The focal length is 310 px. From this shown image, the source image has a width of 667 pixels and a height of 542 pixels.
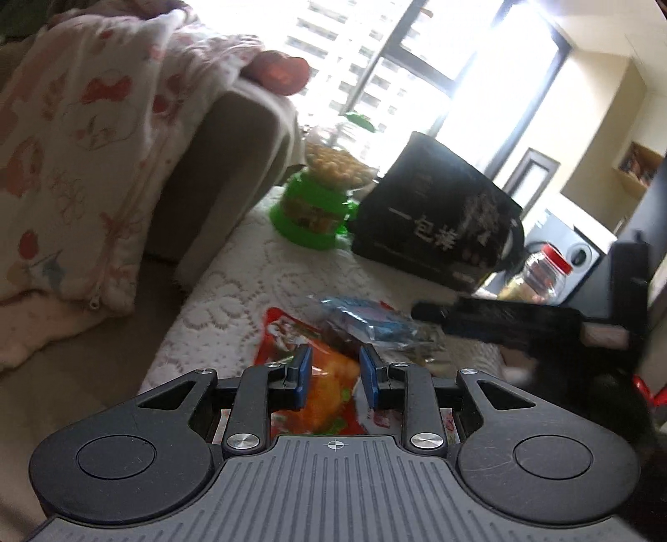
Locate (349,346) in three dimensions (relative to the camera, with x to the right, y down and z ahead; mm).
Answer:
(11, 49, 216)

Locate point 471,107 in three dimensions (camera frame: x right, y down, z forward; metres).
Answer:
(1.145, -1.396, 2.137)

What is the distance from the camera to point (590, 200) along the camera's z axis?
1.459 metres

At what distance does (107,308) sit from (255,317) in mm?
143

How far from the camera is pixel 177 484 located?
0.143 ft

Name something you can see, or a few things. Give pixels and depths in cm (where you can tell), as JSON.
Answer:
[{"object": "white lace tablecloth", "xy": [242, 292]}, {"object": "blue packet", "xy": [367, 323], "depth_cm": 22.4}, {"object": "red-lidded jar", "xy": [542, 271], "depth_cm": 42.4}, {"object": "patterned blanket", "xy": [84, 125], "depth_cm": 19.5}]

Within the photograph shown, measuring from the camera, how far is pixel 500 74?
1931mm

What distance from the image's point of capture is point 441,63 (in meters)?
1.899

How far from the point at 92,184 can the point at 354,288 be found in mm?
274

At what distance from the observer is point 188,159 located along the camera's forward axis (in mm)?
275

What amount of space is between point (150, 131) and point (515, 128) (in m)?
2.840

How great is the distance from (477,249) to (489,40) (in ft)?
8.228

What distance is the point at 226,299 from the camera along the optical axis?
0.224 meters

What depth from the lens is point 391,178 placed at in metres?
0.339

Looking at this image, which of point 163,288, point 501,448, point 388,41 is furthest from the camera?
point 388,41

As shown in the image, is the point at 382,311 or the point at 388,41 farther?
the point at 388,41

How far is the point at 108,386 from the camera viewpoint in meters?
0.189

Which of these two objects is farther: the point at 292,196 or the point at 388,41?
the point at 388,41
